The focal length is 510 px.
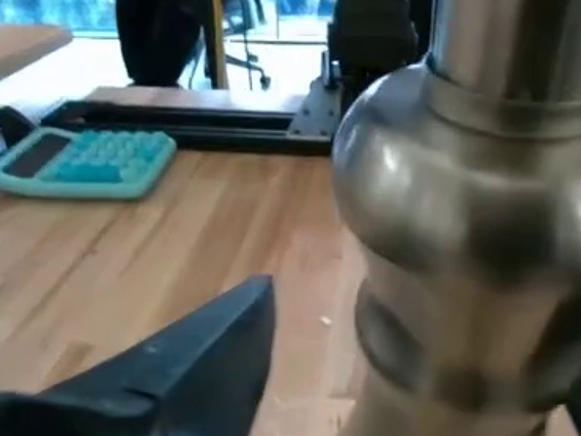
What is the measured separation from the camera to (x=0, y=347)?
1.221 feet

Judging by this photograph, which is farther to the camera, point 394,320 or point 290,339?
point 290,339

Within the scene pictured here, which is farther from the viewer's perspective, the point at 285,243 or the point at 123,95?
the point at 123,95

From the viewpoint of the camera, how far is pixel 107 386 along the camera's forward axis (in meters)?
0.065

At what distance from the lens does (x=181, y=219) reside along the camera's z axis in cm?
49.0

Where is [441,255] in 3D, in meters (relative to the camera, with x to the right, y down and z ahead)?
(0.019, 0.005, 0.063)

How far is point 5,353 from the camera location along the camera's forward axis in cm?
36.6

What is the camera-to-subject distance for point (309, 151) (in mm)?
580

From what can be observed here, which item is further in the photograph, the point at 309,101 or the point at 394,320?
the point at 309,101

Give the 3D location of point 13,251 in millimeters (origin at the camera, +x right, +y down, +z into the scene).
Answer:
(-235, 28, 461)

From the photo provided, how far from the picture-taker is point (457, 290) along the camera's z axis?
6.5 centimetres

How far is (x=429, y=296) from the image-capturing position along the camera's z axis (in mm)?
68

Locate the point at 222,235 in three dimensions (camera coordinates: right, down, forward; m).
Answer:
(-0.059, 0.016, 0.470)

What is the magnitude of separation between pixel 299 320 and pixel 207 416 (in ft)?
1.006

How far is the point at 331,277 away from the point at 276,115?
281 millimetres

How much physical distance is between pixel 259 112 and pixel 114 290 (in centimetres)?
31.1

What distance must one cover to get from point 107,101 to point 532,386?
69.6 cm

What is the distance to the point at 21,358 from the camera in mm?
363

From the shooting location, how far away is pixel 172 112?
64.6cm

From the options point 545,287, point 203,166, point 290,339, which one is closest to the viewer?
point 545,287

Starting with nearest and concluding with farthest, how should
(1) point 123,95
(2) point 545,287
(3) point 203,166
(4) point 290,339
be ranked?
(2) point 545,287 < (4) point 290,339 < (3) point 203,166 < (1) point 123,95

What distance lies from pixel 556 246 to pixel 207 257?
40.1 centimetres

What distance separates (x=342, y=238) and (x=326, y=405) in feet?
0.568
